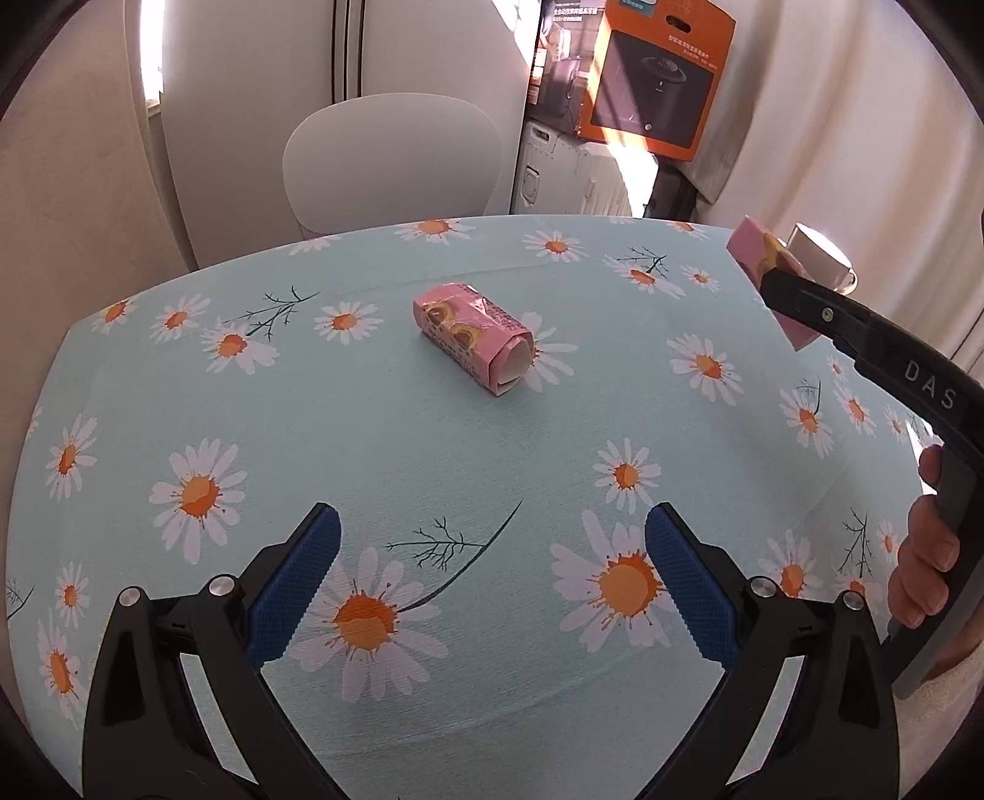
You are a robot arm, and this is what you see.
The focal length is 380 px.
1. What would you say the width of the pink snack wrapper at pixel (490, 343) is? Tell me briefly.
The pink snack wrapper at pixel (490, 343) is roughly 34 mm across.
